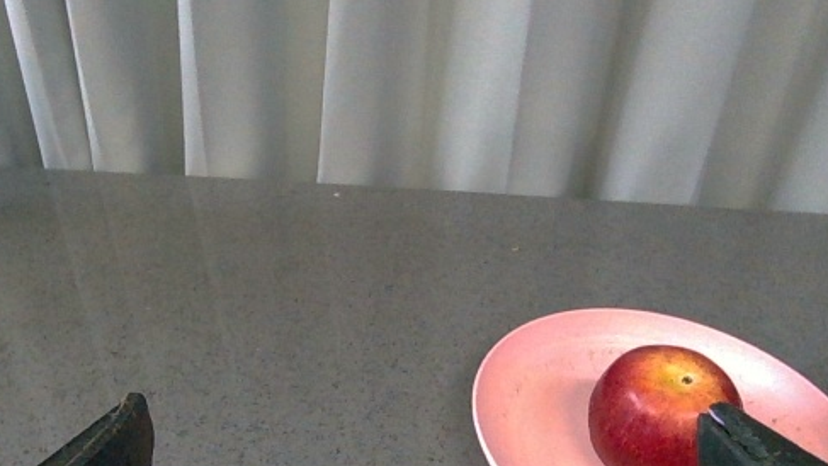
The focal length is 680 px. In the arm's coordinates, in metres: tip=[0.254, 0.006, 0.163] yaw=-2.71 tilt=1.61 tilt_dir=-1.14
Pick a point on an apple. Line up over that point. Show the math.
Apple: at (650, 397)
Going straight down, the gripper lands: below the image
Error right in the image ≈ 0.150 m
Error up in the image ≈ 0.206 m
Image right, in the arm's axes = (cos(yaw), sin(yaw)) = (cos(-2.71), sin(-2.71)) = (-0.908, -0.418)
Image up, in the arm's axes = (-sin(yaw), cos(yaw)) = (0.418, -0.908)
Move = error right × image right + error up × image up = 0.150 × (-0.908, -0.418) + 0.206 × (0.418, -0.908) = (-0.050, -0.250) m
Target = tip + move = (0.254, 0.006) + (-0.050, -0.250) = (0.204, -0.244) m
Length of the move = √((-0.050)² + (-0.250)²) = 0.255 m
Lined up before moving (within 0.02 m)? 0.255 ≥ 0.02, so no
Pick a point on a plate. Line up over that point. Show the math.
Plate: at (536, 363)
Going straight down, the gripper lands: below the image
Error right in the image ≈ 0.122 m
Error up in the image ≈ 0.310 m
Image right, in the arm's axes = (cos(yaw), sin(yaw)) = (cos(-2.71), sin(-2.71)) = (-0.908, -0.418)
Image up, in the arm's axes = (-sin(yaw), cos(yaw)) = (0.418, -0.908)
Move = error right × image right + error up × image up = 0.122 × (-0.908, -0.418) + 0.310 × (0.418, -0.908) = (0.019, -0.332) m
Target = tip + move = (0.254, 0.006) + (0.019, -0.332) = (0.273, -0.326) m
Length of the move = √(0.019² + (-0.332)²) = 0.333 m
Lined up before moving (within 0.02 m)? 0.333 ≥ 0.02, so no
